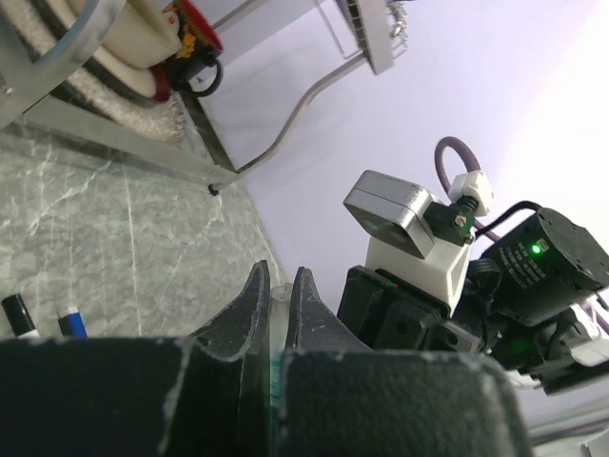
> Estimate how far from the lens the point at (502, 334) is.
about 26.4 centimetres
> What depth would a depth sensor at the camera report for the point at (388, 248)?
about 21.0 centimetres
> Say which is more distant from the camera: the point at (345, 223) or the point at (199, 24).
the point at (345, 223)
